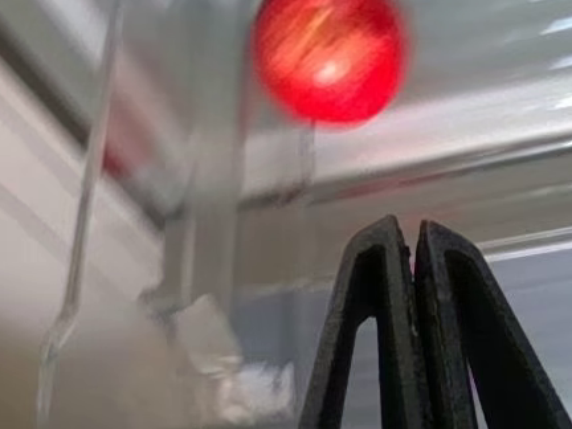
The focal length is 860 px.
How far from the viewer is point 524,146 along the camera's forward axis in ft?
1.47

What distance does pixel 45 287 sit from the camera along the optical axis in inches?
26.51

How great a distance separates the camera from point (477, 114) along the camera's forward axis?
454mm

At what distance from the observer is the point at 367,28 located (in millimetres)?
412

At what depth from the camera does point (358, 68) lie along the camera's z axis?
41.5 centimetres

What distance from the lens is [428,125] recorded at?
1.506 feet

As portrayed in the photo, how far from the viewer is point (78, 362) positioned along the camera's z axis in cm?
33.0
